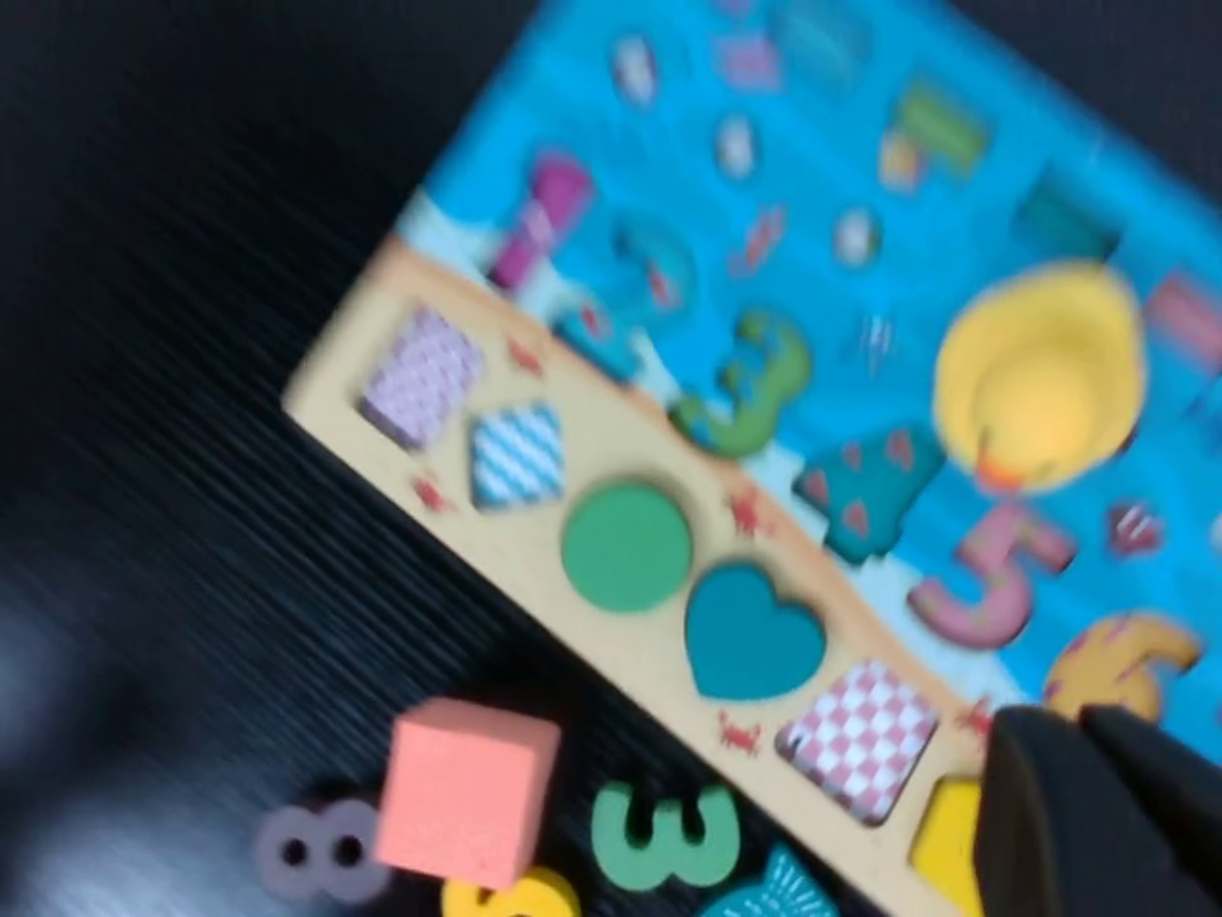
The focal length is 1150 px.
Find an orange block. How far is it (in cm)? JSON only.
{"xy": [468, 774], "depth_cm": 29.7}
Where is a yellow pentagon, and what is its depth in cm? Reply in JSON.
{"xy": [944, 839], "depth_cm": 30.1}
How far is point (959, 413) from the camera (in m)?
0.300
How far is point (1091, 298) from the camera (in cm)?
29.1
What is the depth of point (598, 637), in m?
0.317
